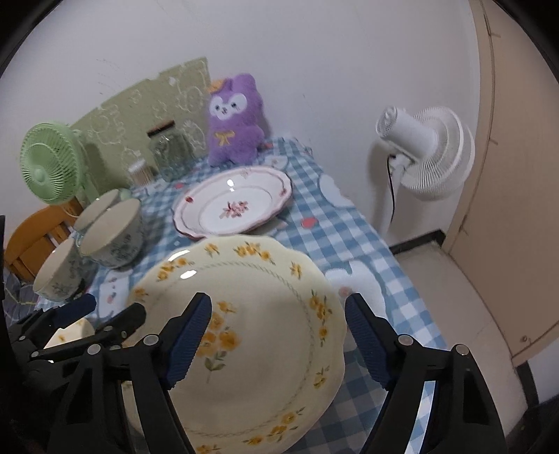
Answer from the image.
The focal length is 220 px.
**The white fan @ [426, 153]: how much farther than the spot at [353, 280]? I need it in centimeters. Round it. Just the number.**
22

**Does the spot at [233, 336] or the spot at [366, 101] sit farther from the camera?**
spot at [366, 101]

**How far away does the spot at [196, 277] sit from the point where this was shot? I need it in centimeters. Round it. Just the number.**
22

**How far off is the spot at [253, 317] from whoever took this picture? I need it in centimeters. Round it. Just the number.**
18

**How far apart, point to point, are the white fan @ [426, 153] and the spot at [233, 336]? I need it in centimeters. Round it. Just the number.**
58

